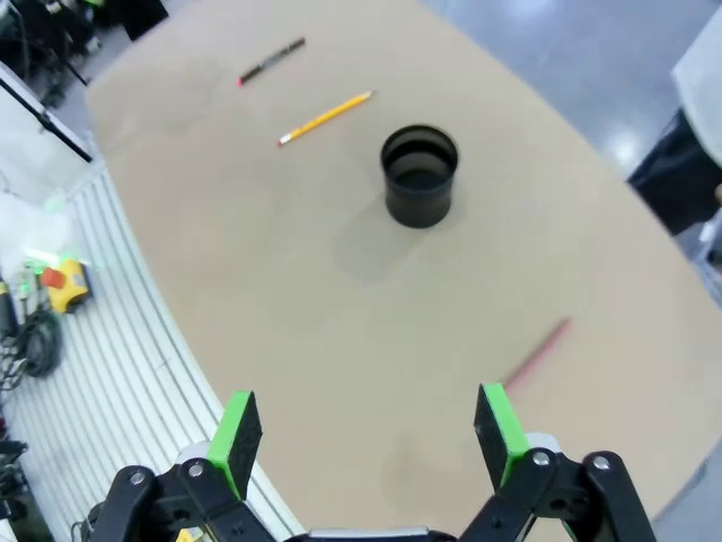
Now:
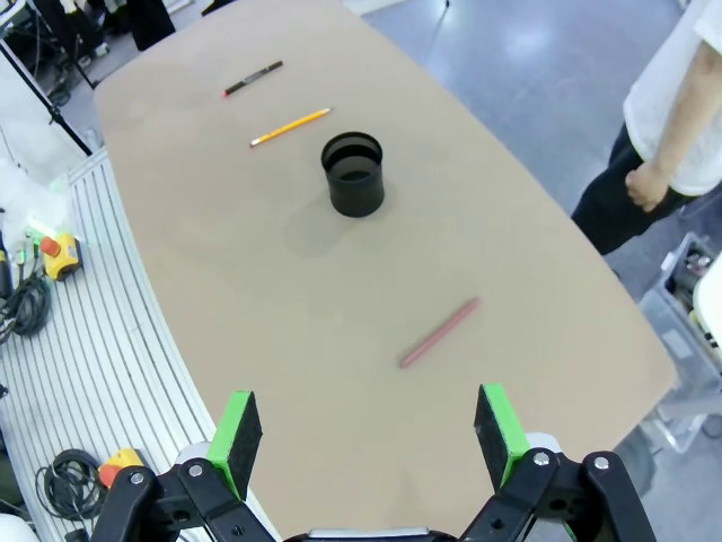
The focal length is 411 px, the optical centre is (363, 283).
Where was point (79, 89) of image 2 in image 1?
[73, 89]
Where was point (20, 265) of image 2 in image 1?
[24, 300]
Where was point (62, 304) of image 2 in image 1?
[75, 339]
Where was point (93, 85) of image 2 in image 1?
[86, 83]
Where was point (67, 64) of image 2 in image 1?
[58, 65]
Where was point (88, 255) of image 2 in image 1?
[97, 281]
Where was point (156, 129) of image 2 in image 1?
[160, 130]
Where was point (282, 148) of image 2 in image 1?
[319, 144]
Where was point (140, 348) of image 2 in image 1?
[170, 386]
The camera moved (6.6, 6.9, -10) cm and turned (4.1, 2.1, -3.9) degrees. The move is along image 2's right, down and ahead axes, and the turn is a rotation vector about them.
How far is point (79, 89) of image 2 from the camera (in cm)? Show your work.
Match in image 1: (73, 89)
Lens distortion: too large to triangulate
Estimated depth: about 208.8 cm
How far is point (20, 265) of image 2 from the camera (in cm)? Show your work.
Match in image 1: (24, 300)
Lens distortion: too large to triangulate
Estimated depth: about 70.9 cm
